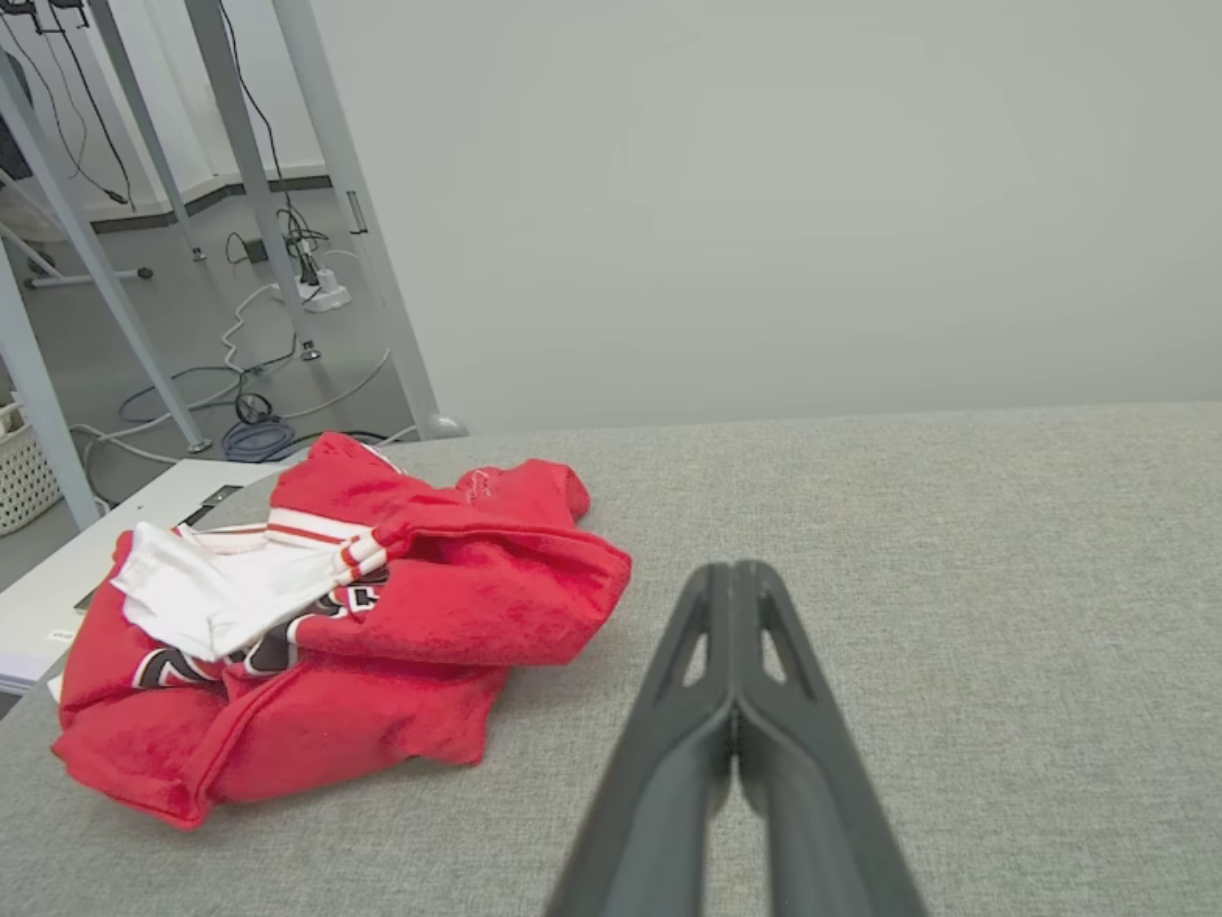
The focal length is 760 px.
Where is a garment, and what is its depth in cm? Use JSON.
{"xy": [367, 680], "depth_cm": 25.2}
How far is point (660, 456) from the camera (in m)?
0.43
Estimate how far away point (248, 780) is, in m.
0.25
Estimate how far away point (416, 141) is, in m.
0.59
